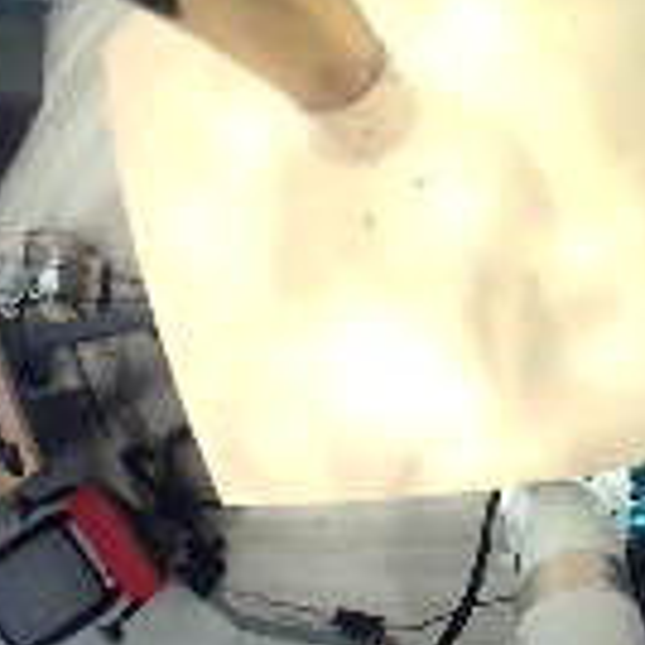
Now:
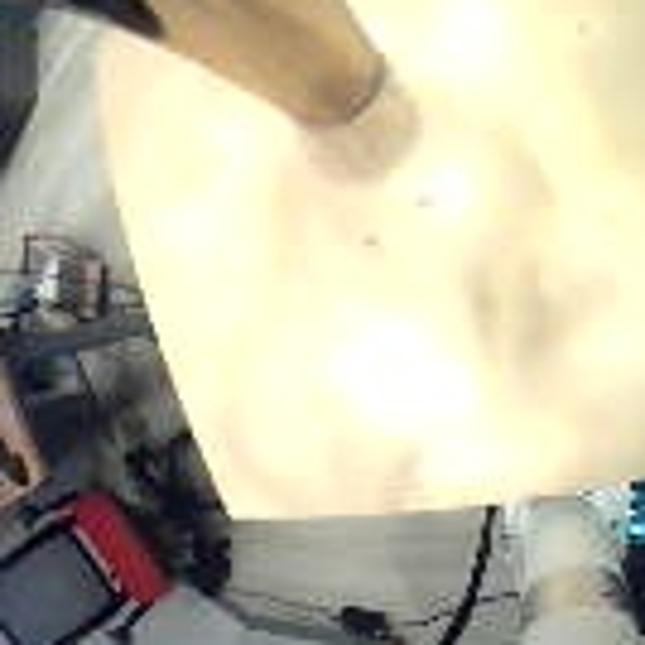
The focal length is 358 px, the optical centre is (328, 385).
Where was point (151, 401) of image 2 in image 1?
[150, 400]
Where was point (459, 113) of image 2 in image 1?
[459, 103]
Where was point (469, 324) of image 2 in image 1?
[467, 309]
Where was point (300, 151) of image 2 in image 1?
[303, 137]
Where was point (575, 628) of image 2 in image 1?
[575, 611]
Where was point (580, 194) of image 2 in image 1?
[576, 182]
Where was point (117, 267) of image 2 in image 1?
[120, 263]
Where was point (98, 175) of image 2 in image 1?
[103, 170]
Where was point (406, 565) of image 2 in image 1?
[403, 568]
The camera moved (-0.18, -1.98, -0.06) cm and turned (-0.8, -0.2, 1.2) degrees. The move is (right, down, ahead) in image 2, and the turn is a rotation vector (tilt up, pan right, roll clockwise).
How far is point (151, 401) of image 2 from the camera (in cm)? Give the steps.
In image 1: (150, 400)
Lens distortion: too large to triangulate
Depth by eye ≈ 160.5 cm
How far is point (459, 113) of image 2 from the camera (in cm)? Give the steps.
In image 1: (459, 103)
Lens distortion: too large to triangulate
Depth by eye ≈ 24.1 cm
